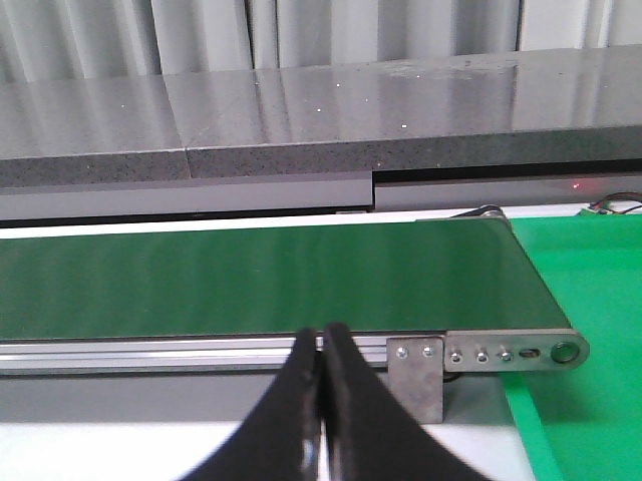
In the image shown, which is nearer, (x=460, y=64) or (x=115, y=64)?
(x=460, y=64)

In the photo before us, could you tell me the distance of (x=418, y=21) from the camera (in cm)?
115.0

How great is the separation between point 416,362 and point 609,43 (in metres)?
1.110

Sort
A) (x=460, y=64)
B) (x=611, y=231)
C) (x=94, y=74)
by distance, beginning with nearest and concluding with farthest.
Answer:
(x=611, y=231) → (x=460, y=64) → (x=94, y=74)

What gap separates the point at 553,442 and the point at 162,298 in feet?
0.883

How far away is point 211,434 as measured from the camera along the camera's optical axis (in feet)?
1.082

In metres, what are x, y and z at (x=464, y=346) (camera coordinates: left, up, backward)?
(-0.087, -0.069, -0.292)

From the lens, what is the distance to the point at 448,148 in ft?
1.865

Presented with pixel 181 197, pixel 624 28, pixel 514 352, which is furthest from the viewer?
pixel 624 28

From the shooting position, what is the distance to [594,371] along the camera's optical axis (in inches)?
13.70

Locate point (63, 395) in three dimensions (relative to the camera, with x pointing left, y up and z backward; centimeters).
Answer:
(19.0, -12.4, -37.3)

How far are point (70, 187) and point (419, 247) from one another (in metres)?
0.459

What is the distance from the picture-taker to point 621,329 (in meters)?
0.385

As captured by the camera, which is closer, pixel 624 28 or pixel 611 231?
pixel 611 231

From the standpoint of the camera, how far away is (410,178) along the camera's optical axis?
61.6 cm

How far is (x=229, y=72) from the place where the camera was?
111.8 centimetres

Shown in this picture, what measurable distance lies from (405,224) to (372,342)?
5.90 inches

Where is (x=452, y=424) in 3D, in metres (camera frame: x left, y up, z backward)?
(-0.087, -0.126, -0.321)

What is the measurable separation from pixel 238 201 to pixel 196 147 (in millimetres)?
86

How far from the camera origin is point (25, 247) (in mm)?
440

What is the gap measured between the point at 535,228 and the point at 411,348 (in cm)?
26.4

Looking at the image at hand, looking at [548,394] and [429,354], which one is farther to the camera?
[548,394]

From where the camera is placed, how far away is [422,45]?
116.6cm
